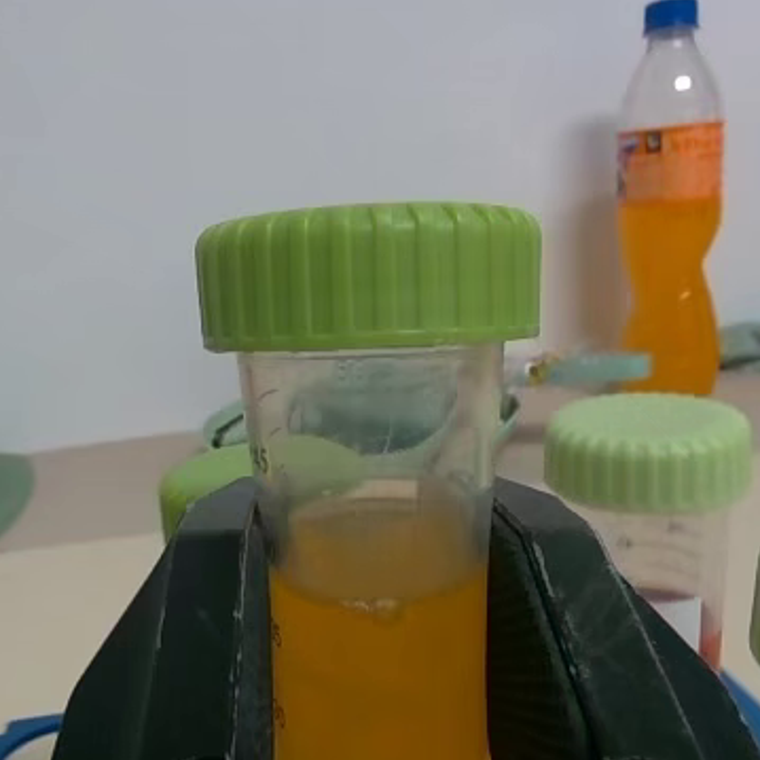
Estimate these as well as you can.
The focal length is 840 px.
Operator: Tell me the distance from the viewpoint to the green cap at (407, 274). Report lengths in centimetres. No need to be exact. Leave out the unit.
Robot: 7
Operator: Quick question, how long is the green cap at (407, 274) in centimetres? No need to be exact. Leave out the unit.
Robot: 3
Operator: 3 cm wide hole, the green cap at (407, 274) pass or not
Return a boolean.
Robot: True
